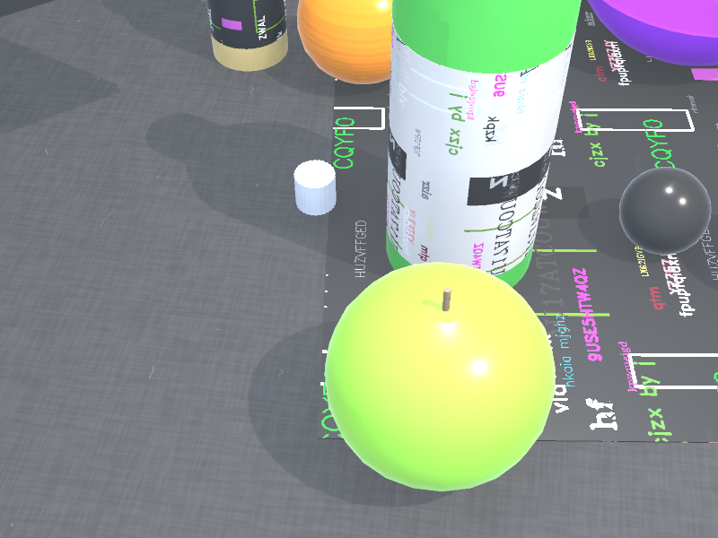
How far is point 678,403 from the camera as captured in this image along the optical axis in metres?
0.39

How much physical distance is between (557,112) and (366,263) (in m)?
0.12

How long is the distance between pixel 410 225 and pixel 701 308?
0.14m

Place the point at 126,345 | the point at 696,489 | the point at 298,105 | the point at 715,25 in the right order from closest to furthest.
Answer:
1. the point at 696,489
2. the point at 126,345
3. the point at 298,105
4. the point at 715,25

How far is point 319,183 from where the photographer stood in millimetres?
452

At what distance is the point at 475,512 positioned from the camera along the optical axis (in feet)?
1.19

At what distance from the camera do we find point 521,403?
322mm

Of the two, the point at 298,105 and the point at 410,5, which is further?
the point at 298,105

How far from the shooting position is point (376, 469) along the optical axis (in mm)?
342

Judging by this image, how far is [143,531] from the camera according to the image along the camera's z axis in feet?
1.17

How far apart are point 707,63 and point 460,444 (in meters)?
0.30

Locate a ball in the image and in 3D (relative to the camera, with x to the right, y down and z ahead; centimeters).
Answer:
(665,211), at (13.3, -2.5, 41.8)

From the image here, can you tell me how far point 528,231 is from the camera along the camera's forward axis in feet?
1.35

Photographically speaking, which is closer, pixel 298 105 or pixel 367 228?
pixel 367 228

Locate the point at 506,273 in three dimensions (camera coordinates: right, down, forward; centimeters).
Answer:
(6.5, 0.2, 42.2)

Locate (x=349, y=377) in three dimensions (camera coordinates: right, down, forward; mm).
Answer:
(-3, 37, 329)

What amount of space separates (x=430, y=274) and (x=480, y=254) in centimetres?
7.1

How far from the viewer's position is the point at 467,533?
14.02 inches
